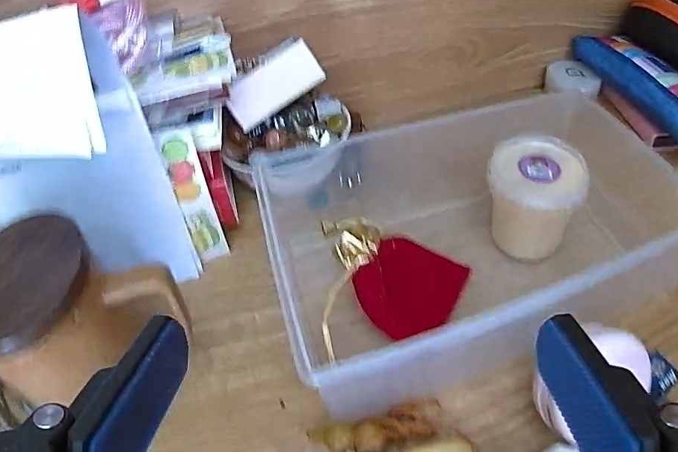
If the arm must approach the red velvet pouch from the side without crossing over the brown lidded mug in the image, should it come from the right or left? right
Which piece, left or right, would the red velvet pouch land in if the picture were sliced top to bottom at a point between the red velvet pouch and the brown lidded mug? right
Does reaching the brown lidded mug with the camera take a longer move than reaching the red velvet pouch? no
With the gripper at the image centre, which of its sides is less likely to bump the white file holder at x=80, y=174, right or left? right
